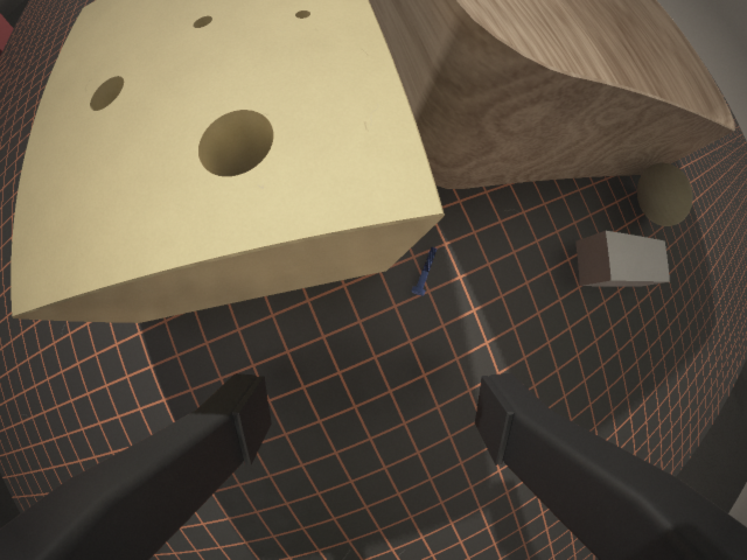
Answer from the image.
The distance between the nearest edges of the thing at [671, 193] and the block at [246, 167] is 17 centimeters.
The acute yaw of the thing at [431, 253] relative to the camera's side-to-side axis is 68°.
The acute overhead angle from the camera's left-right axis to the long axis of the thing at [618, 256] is 0°.
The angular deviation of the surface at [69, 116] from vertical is 90°.
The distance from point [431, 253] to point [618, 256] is 10 centimeters.
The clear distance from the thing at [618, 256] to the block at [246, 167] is 11 centimeters.
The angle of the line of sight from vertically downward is 10°.
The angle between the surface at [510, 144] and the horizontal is 90°.
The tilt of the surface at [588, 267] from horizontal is 90°.
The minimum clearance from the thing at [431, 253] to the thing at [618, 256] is 9 centimeters.
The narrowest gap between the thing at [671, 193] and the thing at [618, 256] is 2 centimeters.
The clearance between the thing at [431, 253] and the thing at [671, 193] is 15 centimeters.
